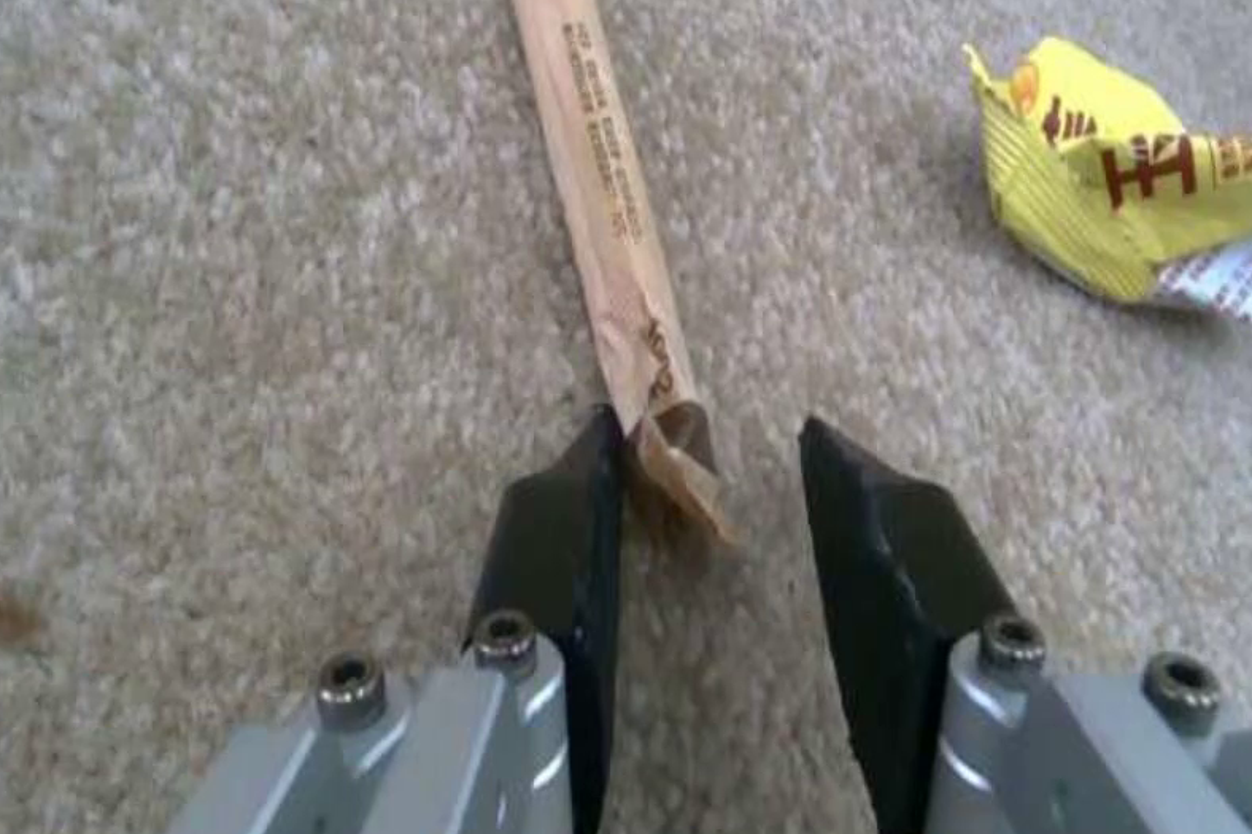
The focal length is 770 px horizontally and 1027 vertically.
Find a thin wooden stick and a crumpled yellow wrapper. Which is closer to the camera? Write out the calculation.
Thin wooden stick: pixel (599, 200), depth ≈ 14.2 cm
Crumpled yellow wrapper: pixel (1157, 183), depth ≈ 17.7 cm
Comparison: 14.2 < 17.7
Closer to the camera: thin wooden stick
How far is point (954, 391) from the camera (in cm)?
16.5
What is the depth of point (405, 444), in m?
0.121
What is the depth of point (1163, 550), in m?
0.163
